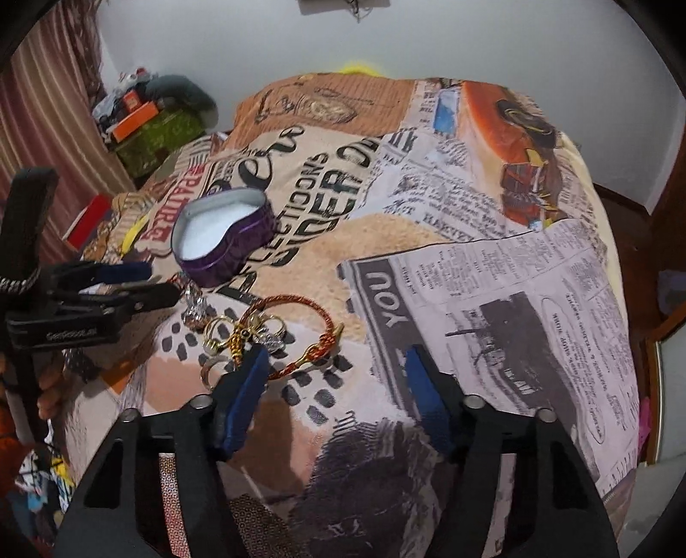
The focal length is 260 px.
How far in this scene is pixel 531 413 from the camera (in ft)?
0.351

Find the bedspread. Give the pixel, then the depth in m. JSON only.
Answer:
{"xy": [471, 258], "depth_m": 0.190}

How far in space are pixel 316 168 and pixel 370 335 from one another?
0.210 m

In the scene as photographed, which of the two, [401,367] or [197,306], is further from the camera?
[197,306]

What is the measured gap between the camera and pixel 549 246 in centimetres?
20.0

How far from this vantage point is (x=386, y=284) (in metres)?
0.170

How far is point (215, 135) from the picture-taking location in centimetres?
82.0

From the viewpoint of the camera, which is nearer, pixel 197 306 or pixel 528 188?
pixel 197 306

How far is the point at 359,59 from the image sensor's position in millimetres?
927

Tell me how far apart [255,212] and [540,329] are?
9.84 inches

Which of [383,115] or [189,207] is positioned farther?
[383,115]

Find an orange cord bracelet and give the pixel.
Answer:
(300, 335)

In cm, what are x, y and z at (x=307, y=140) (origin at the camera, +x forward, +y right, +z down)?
(33.7, -3.8, -20.3)

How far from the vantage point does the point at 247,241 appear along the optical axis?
22.0 cm

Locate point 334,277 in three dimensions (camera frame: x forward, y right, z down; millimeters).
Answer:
(168, 0, -4)

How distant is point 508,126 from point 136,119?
1623 mm

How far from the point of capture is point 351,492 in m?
0.085

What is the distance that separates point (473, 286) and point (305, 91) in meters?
0.558

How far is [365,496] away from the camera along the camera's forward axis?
0.273 feet
